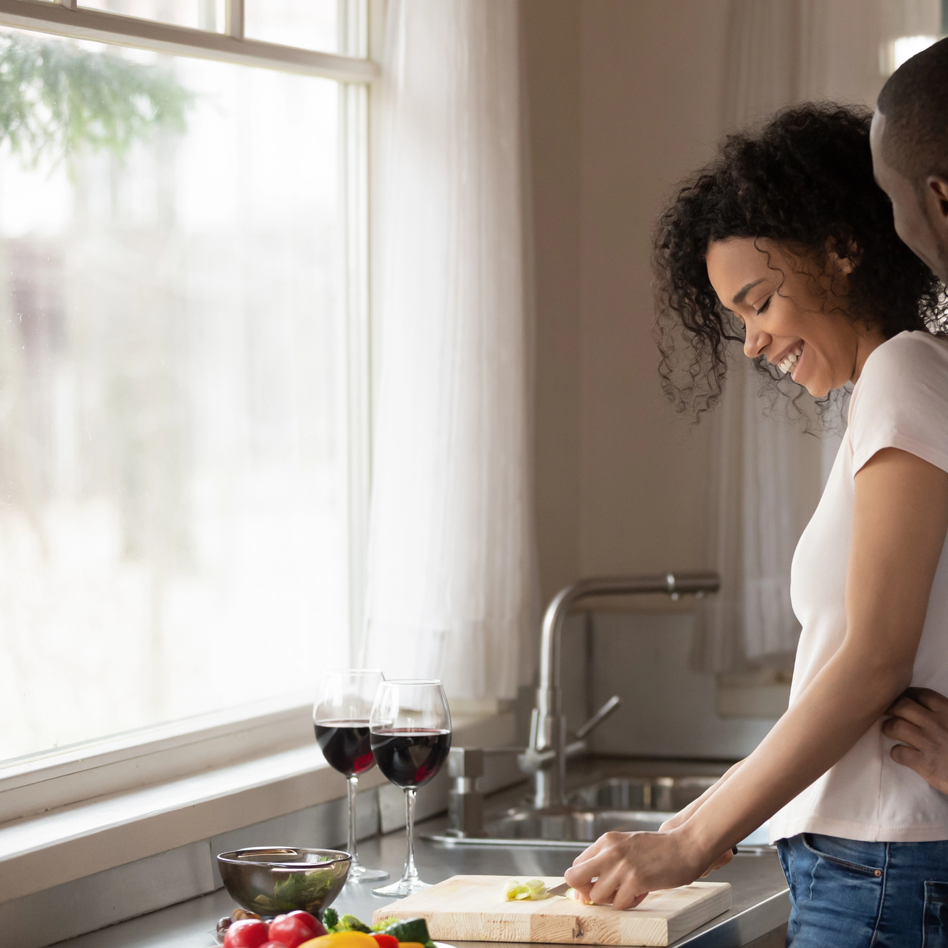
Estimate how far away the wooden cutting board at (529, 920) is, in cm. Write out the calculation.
Edge pixels: (386, 904), (717, 916)
Real size: about 34.0 cm
Size in pixels = sqrt((717 - 386)^2 + (916 - 904)^2) = 331 px
Focal length: about 3510 px
Distance = focal length * real size / size in pixels = 3510 * 34.0 / 331 = 360.5 cm
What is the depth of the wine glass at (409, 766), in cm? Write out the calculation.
Edge pixels: (409, 680), (409, 895)
Real size: about 23.5 cm
Size in pixels = 895 - 680 = 215 px
Distance = focal length * real size / size in pixels = 3510 * 23.5 / 215 = 383.7 cm
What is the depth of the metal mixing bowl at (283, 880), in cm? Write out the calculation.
Edge pixels: (218, 864), (350, 864)
Real size: about 13.4 cm
Size in pixels = 350 - 218 = 132 px
Distance = focal length * real size / size in pixels = 3510 * 13.4 / 132 = 356.3 cm
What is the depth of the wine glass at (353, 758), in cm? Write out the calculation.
Edge pixels: (346, 670), (353, 882)
Real size: about 23.4 cm
Size in pixels = sqrt((353 - 346)^2 + (882 - 670)^2) = 212 px
Distance = focal length * real size / size in pixels = 3510 * 23.4 / 212 = 387.4 cm
